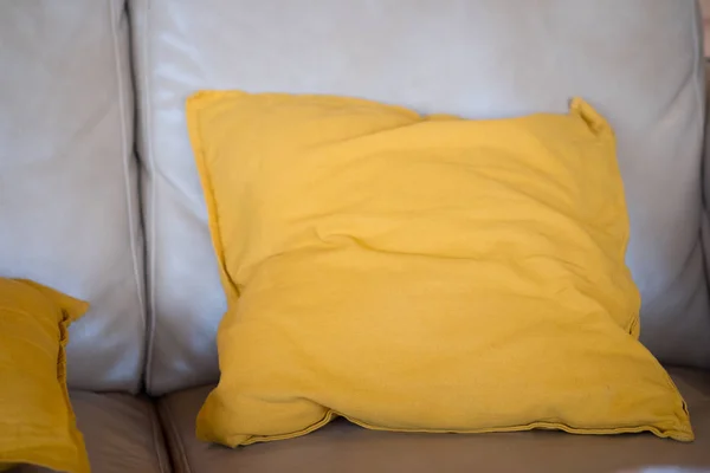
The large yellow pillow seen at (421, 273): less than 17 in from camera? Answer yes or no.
no
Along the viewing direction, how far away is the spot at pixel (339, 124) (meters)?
1.179 m
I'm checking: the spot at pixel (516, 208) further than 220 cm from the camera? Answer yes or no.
no
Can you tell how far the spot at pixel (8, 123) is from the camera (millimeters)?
1170 mm
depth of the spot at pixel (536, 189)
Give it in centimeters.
115.4 cm
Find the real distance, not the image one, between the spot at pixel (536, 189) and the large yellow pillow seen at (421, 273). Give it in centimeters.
16.3 cm
